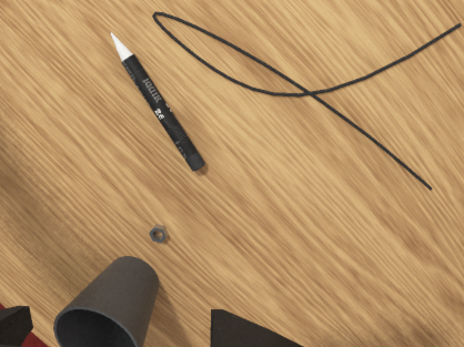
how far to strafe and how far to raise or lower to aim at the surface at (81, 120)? left: 95 mm and up: 78 mm
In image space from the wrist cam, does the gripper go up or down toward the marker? up
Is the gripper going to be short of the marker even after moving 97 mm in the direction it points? yes
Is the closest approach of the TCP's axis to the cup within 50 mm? no
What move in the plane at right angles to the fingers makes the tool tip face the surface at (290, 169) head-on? right: 104 mm and up: 32 mm
